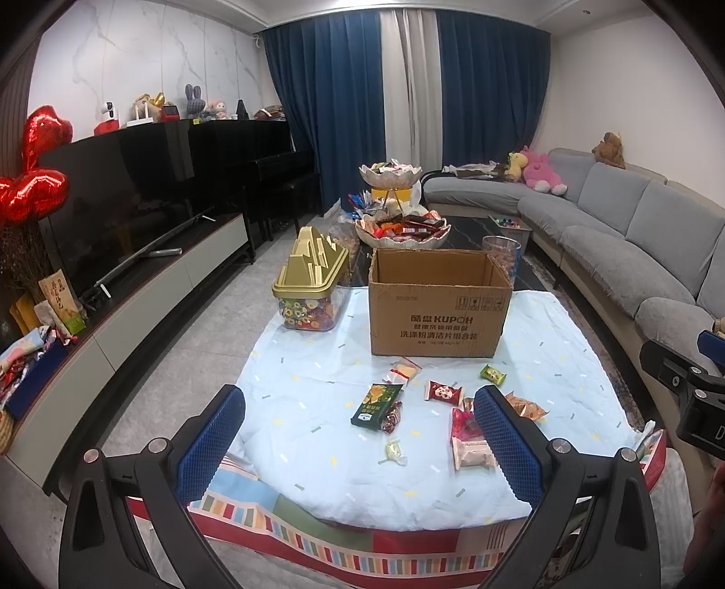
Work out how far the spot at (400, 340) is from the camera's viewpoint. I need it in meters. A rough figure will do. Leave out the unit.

0.5

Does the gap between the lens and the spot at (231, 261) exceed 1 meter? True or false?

true

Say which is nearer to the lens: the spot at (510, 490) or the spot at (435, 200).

spot at (510, 490)

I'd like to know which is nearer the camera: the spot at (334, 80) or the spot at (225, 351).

spot at (225, 351)

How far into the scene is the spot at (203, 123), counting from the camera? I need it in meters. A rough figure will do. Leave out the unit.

1.4

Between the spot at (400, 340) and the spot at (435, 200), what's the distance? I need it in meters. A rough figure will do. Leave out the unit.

1.8

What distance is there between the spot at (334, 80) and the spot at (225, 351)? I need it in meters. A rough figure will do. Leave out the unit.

2.6

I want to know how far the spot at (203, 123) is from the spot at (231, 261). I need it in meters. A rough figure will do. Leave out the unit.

1.0

